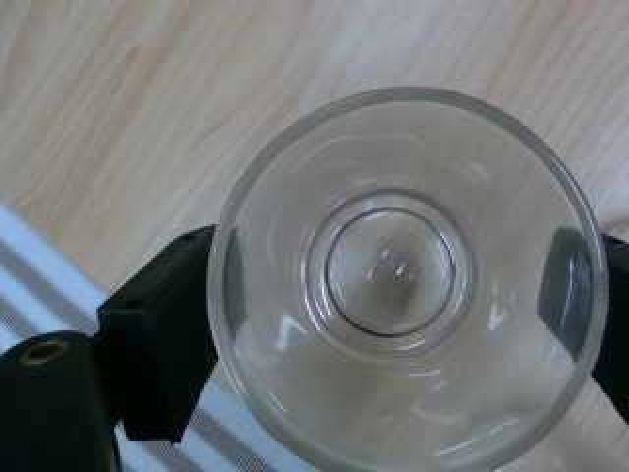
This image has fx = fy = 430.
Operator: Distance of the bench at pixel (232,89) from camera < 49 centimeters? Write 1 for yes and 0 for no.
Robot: 1
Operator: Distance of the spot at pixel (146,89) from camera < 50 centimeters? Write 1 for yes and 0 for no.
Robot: 1
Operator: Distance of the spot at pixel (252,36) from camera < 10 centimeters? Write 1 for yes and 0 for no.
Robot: 0
